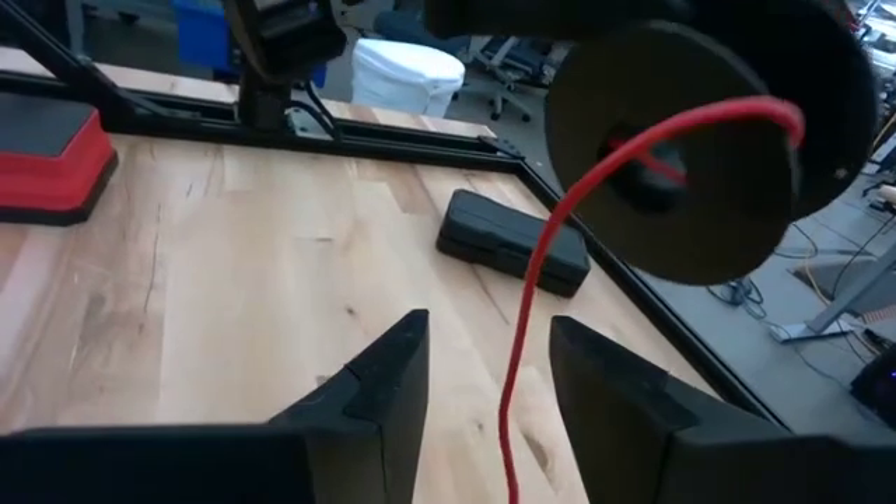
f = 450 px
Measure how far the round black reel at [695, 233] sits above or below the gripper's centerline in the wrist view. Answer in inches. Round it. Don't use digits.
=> up: one inch
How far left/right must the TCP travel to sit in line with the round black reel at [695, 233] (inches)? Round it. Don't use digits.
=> right: two inches
